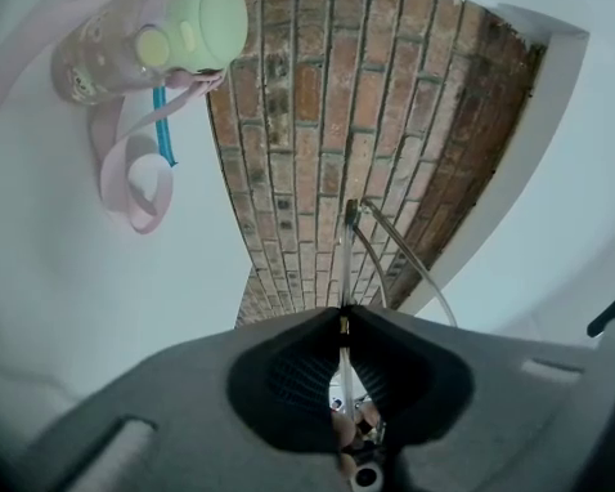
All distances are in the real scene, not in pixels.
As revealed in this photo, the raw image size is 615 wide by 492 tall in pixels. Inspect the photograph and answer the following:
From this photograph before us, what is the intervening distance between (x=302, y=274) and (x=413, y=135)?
0.63 metres

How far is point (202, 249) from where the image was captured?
1.395 feet

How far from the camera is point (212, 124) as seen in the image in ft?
1.16

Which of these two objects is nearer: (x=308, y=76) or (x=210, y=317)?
(x=308, y=76)

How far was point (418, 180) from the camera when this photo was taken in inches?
16.37

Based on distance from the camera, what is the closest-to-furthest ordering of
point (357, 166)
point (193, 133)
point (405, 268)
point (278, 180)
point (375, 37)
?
point (375, 37)
point (193, 133)
point (357, 166)
point (278, 180)
point (405, 268)

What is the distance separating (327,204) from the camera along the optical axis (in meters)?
0.50

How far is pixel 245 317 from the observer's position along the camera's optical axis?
4.074 ft

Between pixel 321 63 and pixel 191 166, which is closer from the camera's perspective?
pixel 321 63

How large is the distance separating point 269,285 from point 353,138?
0.70 meters

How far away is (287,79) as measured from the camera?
278 millimetres

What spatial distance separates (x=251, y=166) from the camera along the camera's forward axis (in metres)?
0.43

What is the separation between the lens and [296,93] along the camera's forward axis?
0.30 m

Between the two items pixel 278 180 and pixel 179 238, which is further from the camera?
pixel 278 180

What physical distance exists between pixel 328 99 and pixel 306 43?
0.361 ft

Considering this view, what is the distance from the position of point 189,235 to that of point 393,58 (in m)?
0.51

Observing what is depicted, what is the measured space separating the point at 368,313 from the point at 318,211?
44.6cm

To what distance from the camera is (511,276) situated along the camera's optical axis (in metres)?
0.47

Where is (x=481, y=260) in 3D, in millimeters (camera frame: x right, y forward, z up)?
(484, 418, -60)

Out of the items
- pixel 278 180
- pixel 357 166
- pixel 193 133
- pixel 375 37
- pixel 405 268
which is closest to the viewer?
pixel 375 37

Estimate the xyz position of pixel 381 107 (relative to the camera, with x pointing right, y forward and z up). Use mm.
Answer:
(135, 296, 266)

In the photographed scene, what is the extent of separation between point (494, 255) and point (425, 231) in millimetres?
229

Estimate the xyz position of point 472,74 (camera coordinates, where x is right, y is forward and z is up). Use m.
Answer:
(0.312, 0.201, 0.332)
